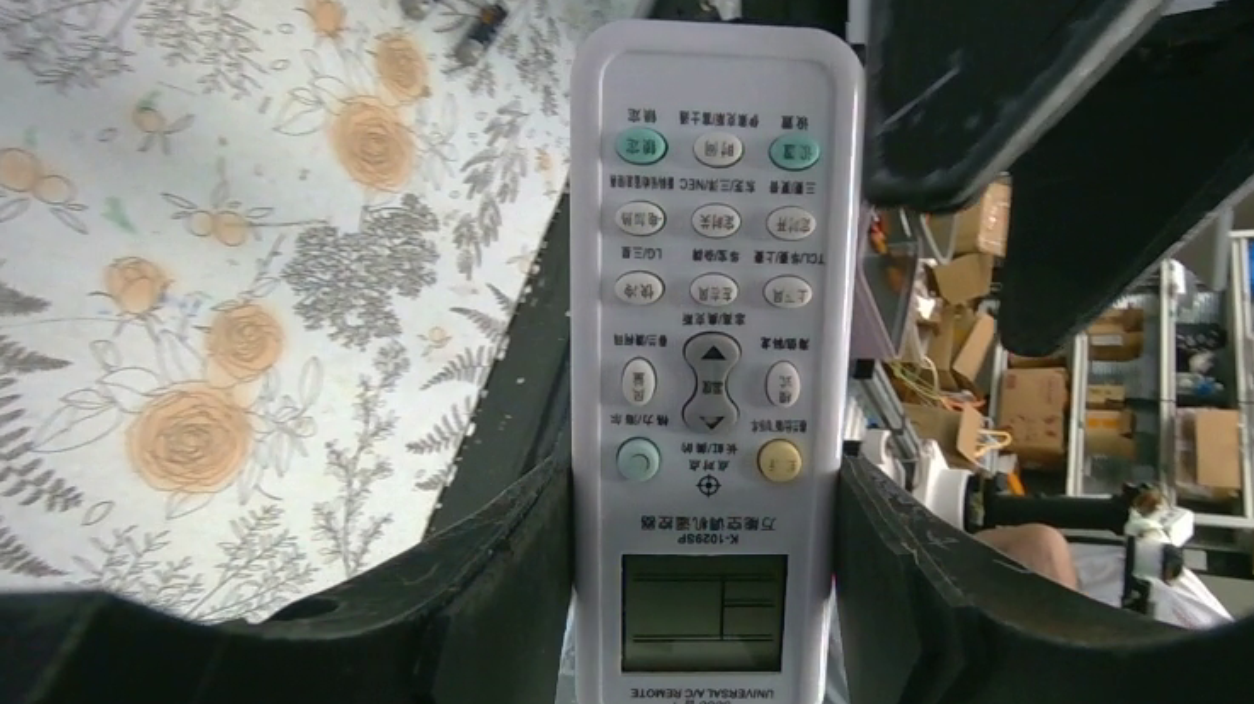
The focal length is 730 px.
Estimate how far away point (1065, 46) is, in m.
0.074
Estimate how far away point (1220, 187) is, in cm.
14.5
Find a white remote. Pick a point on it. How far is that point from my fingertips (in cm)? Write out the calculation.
Where the fingertips would meet: at (714, 474), depth ≈ 14.9 cm
White remote: at (713, 106), depth ≈ 11.9 cm
Forward = object depth − fingertip depth = 11.9 − 14.9 = -3.0 cm
Right of the fingertips ≈ 0.0 cm
Down from the fingertips ≈ -6.4 cm
Total distance = √(forward² + right² + down²) = √((-3.0)² + 0.0² + (-6.4)²) = 7.1 cm
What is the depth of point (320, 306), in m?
0.307
